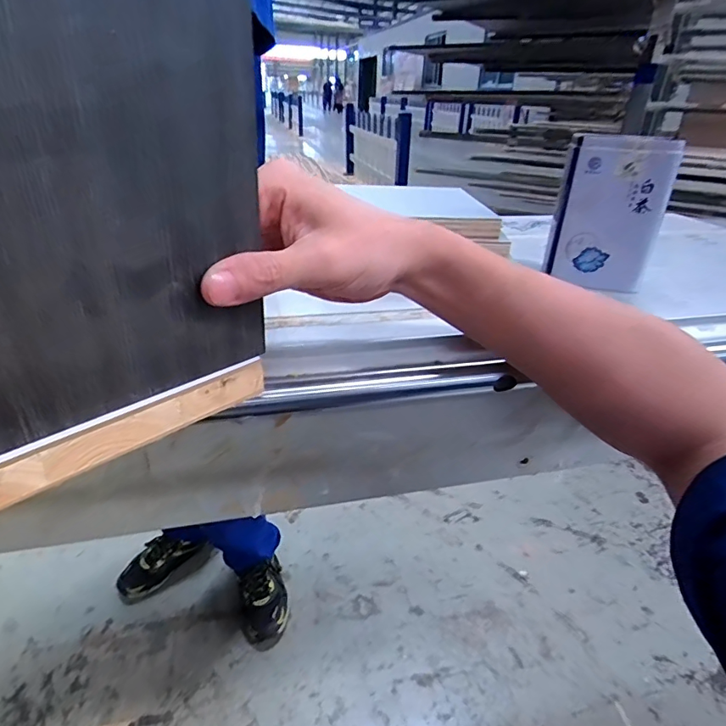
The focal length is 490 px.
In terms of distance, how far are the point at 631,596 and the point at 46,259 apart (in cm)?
132.5

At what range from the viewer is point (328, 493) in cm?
40.4

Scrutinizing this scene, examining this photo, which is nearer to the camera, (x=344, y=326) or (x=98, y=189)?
(x=98, y=189)

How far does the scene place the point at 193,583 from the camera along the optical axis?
111.1 centimetres

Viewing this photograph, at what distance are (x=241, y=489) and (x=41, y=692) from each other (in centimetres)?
89.5

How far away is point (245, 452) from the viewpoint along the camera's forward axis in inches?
13.93

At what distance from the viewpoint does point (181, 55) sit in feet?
0.59

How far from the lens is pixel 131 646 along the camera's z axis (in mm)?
994

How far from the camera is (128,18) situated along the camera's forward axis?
0.544 ft

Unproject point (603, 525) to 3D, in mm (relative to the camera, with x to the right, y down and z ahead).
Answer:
(628, 424, 1278)

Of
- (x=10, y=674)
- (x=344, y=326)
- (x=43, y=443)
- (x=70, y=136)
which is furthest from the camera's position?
(x=10, y=674)

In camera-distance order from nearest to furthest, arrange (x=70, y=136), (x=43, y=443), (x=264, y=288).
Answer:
(x=70, y=136) → (x=43, y=443) → (x=264, y=288)

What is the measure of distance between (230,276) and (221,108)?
6.9 cm

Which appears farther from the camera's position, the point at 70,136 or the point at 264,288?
the point at 264,288

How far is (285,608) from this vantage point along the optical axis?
1.06m

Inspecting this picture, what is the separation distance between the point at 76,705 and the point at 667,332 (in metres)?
1.13

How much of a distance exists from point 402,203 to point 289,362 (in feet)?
1.10

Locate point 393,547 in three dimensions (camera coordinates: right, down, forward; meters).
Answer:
(0.076, 0.452, 1.199)

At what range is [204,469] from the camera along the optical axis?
0.36m

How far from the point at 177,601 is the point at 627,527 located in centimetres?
111.1

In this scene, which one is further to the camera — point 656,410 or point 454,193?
point 454,193

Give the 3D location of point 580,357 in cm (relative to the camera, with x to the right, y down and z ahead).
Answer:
(13.3, -0.3, 30.0)

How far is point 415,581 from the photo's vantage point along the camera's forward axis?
1.13 meters
